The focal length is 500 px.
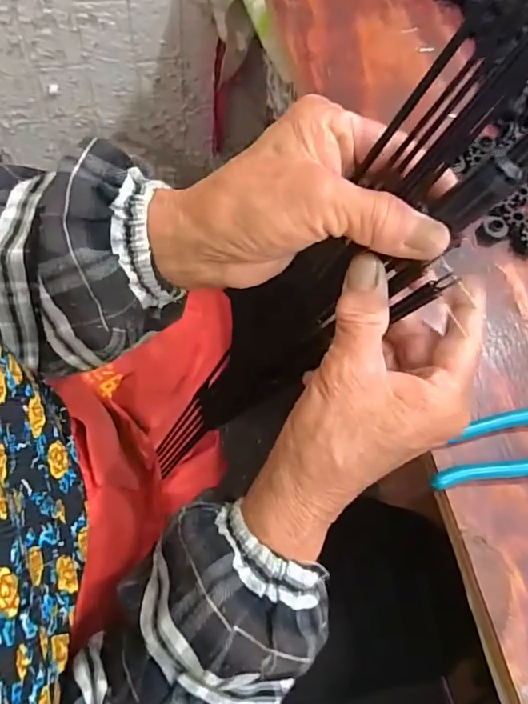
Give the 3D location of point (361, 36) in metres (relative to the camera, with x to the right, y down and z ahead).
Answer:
(0.088, -0.304, 0.495)

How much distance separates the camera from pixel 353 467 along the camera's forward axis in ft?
0.751

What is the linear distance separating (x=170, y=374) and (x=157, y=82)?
579mm

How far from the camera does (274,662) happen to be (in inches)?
8.31

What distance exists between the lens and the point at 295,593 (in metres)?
0.237

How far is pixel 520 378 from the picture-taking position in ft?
1.177

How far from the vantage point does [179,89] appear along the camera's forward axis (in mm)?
860

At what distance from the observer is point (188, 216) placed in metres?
0.227

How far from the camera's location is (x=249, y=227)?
8.46 inches

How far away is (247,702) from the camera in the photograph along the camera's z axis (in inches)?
9.52

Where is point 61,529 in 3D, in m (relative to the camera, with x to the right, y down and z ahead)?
(-0.117, 0.100, 0.277)

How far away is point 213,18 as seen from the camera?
0.767 m

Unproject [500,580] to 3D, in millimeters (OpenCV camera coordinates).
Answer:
(135, 134, 306)
